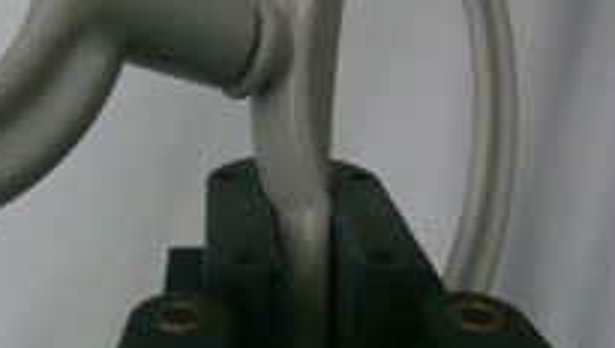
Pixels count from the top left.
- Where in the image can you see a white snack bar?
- not in view
